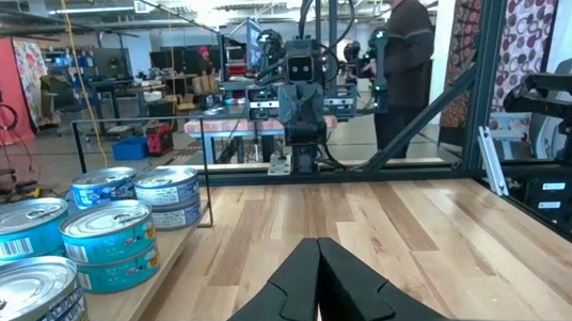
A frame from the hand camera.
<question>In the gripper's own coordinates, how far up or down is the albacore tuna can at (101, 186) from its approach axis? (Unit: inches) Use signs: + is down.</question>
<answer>3.5</answer>
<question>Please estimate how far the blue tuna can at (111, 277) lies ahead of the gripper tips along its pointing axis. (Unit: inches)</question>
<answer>7.3</answer>
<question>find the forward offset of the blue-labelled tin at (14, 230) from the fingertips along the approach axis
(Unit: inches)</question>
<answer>7.8</answer>
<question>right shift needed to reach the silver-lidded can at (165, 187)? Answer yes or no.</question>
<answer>No.</answer>
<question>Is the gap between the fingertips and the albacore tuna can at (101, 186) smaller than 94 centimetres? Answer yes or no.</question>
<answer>Yes.</answer>
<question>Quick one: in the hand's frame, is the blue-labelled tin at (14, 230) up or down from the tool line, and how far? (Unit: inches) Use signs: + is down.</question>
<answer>3.5</answer>
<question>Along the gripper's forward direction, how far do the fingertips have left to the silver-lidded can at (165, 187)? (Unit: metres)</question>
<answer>0.325</answer>
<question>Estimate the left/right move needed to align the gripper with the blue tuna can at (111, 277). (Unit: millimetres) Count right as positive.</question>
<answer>-180</answer>
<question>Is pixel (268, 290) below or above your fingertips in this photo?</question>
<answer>Below.</answer>
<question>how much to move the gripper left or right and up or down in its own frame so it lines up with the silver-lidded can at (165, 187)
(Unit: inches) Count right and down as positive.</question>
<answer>[-6.7, 3.4]</answer>
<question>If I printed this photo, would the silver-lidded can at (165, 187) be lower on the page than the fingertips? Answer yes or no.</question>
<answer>No.</answer>
